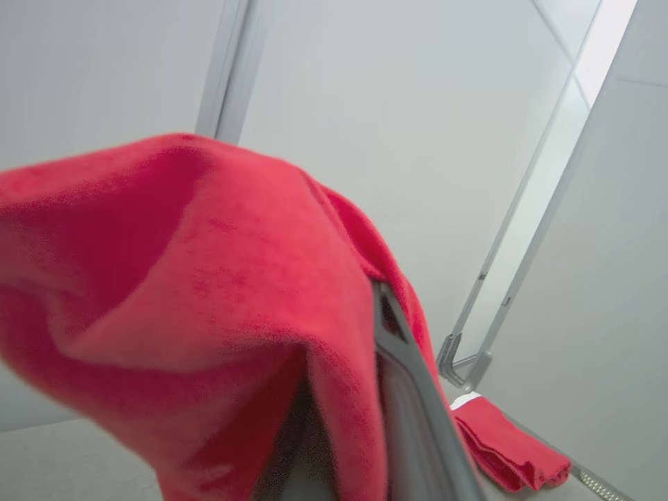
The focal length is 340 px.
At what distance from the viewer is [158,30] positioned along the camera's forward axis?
0.371 m

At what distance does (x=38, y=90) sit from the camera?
1.124 feet

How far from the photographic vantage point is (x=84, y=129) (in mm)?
381

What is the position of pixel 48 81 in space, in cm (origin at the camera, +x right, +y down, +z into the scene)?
(-27.9, -16.6, 34.3)

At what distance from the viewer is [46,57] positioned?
33.3 cm

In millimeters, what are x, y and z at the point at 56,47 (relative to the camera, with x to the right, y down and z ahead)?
(-265, -194, 333)

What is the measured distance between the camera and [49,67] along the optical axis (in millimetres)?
338

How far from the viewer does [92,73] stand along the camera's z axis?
360mm

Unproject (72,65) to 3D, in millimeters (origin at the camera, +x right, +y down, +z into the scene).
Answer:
(-260, -184, 348)

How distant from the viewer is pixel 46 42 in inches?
12.88

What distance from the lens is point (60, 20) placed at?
12.77 inches

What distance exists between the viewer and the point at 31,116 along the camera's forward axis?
349mm
